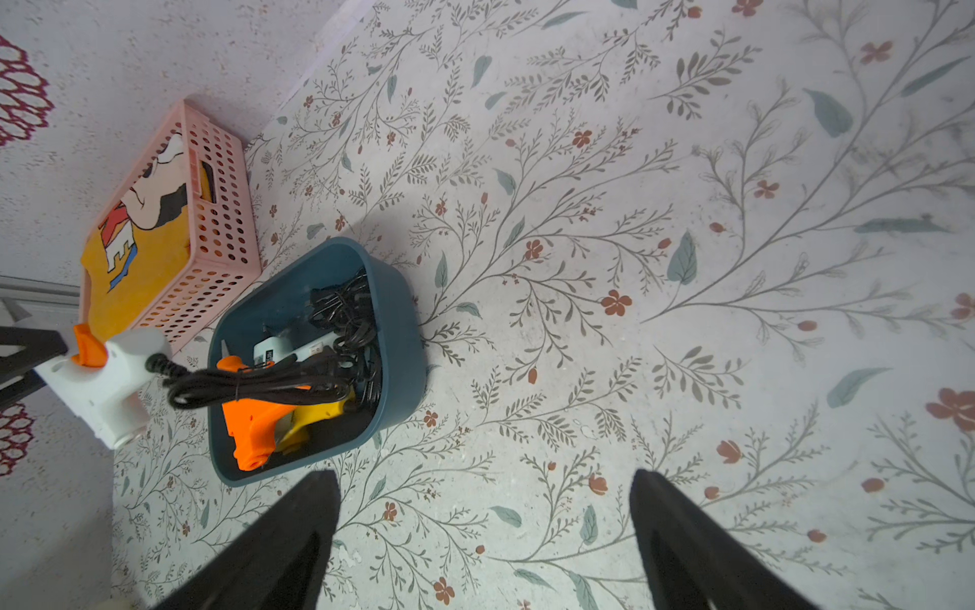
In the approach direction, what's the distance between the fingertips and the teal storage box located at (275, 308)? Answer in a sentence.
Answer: Measured along the approach axis, the fingertips are short of the teal storage box located at (275, 308) by 26.2 cm.
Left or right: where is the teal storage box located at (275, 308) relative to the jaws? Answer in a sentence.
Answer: With respect to the fingers, the teal storage box located at (275, 308) is located on the left.
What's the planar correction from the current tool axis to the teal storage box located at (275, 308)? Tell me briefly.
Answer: Go 22.8 cm left and 8.6 cm down.
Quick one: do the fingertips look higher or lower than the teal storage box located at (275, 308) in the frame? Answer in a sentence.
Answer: In the frame, the fingertips appear lower than the teal storage box located at (275, 308).
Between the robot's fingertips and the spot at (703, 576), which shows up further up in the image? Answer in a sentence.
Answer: The robot's fingertips are further up in the image.
